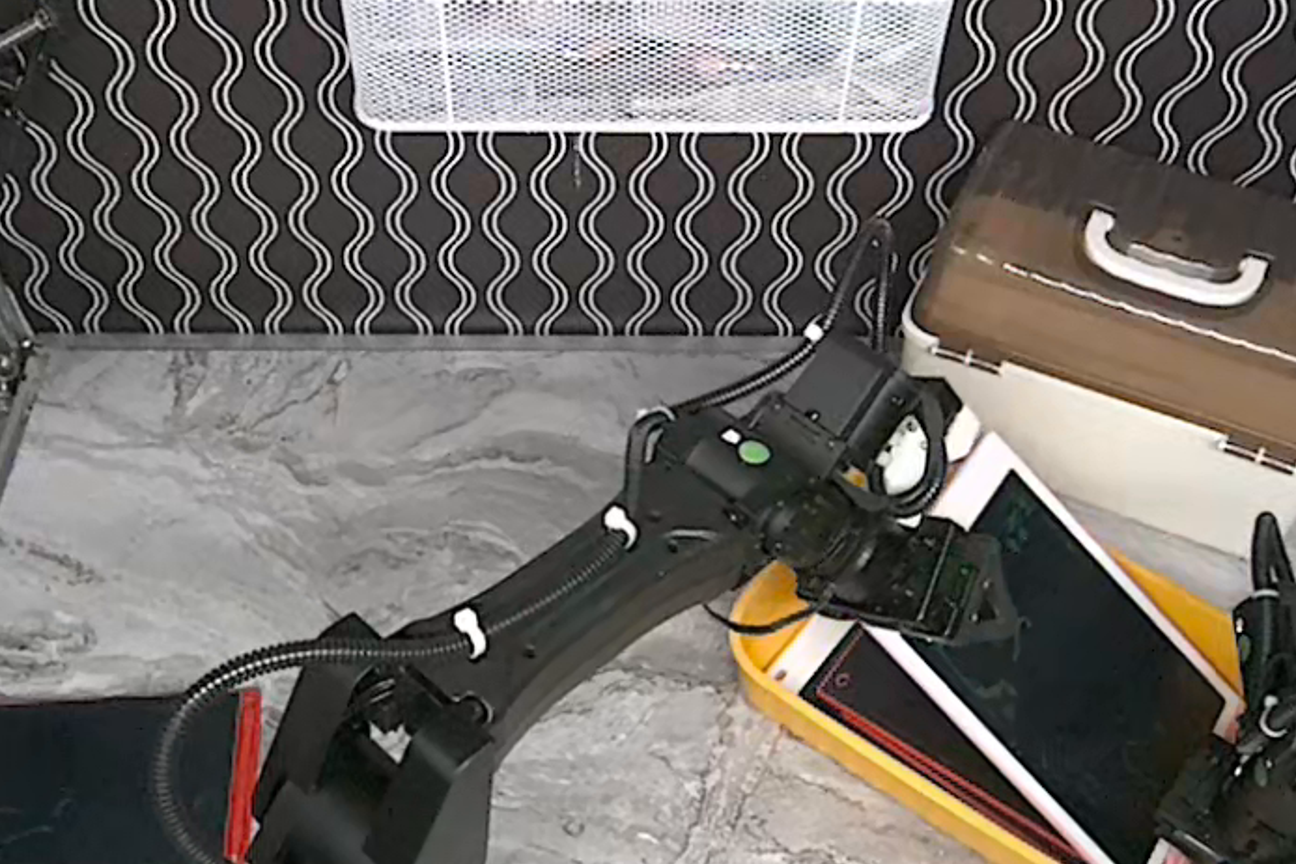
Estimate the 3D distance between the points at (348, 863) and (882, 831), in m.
0.476
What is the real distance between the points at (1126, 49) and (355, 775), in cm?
81.5
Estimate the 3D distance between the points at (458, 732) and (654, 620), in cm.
13.7
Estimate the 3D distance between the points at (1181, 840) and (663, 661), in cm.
36.7
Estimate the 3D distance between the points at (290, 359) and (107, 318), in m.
0.184
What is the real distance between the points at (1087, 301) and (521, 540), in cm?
45.4
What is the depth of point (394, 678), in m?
0.594
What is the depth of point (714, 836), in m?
0.941
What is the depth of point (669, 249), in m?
1.196
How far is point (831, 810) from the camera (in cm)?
95.5
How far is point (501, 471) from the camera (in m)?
1.148
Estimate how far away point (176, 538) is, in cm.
109.9
